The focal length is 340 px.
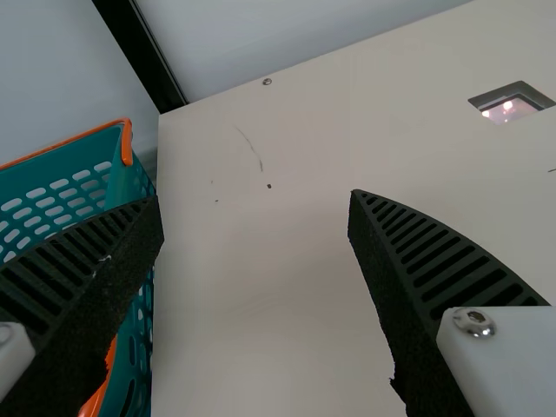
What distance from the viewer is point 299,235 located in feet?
1.004

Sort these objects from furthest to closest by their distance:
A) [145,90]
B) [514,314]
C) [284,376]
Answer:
[145,90], [284,376], [514,314]

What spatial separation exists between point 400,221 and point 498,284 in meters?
0.034

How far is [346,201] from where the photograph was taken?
317mm

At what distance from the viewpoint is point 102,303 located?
0.291 feet

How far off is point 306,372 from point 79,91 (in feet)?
1.690

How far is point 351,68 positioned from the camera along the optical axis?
458 mm

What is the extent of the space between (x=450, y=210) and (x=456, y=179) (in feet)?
0.117

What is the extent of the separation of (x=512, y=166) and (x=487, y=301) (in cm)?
27.3

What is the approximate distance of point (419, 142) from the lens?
0.340 m

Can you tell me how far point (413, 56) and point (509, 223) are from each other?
0.269 metres

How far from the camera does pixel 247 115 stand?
44.7 centimetres

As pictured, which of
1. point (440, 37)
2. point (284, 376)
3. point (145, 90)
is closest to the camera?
point (284, 376)

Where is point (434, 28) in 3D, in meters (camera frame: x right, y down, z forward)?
(0.219, -0.244, 0.469)

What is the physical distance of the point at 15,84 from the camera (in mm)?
488

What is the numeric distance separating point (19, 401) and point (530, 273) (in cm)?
28.5

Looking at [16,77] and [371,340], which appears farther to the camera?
[16,77]

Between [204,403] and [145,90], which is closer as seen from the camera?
[204,403]

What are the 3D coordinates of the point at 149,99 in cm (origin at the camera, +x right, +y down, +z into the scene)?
(-20.7, -16.7, 54.3)

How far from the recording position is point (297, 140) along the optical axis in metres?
0.390

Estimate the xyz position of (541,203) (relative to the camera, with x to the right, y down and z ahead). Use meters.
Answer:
(0.209, 0.001, 0.266)

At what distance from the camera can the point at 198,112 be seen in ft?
1.595

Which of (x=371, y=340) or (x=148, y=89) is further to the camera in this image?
(x=148, y=89)
